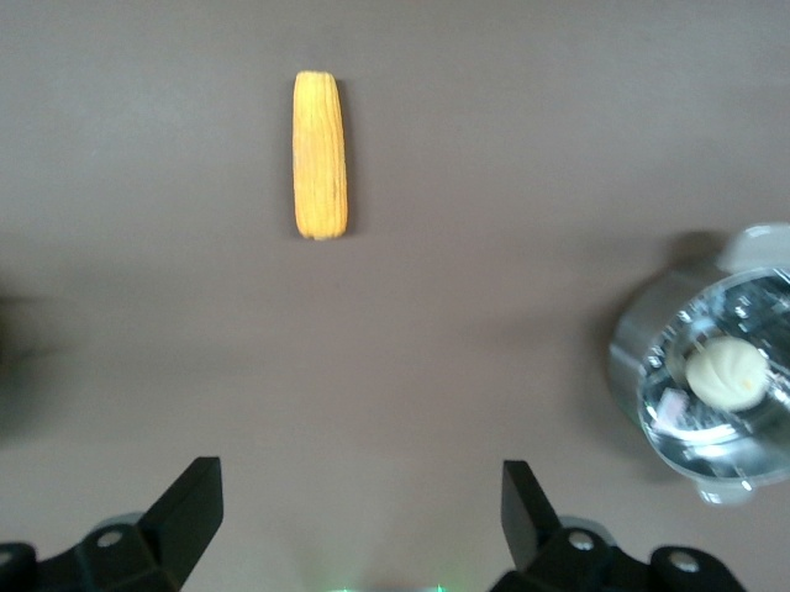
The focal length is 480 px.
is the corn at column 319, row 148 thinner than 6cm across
yes
